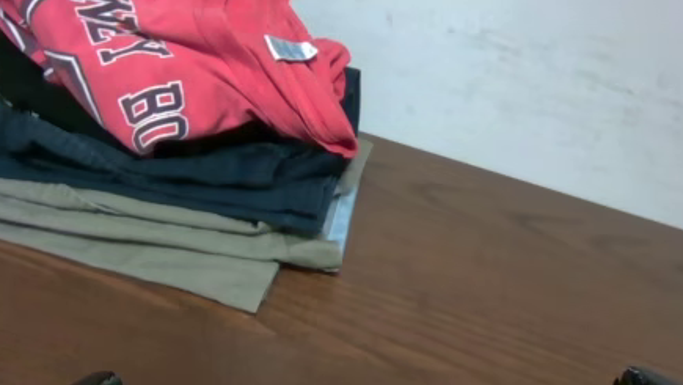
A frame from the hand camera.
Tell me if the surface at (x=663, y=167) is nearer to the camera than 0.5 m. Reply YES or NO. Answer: NO.
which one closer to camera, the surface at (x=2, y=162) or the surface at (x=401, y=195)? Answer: surface at (x=2, y=162)
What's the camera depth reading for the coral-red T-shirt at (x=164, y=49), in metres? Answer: 0.359
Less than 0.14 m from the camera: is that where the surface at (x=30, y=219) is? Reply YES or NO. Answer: NO.
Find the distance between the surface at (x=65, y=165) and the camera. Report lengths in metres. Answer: 0.362
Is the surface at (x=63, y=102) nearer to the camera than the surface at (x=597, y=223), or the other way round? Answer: surface at (x=63, y=102)
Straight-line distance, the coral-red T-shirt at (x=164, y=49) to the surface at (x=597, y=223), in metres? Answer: 0.486
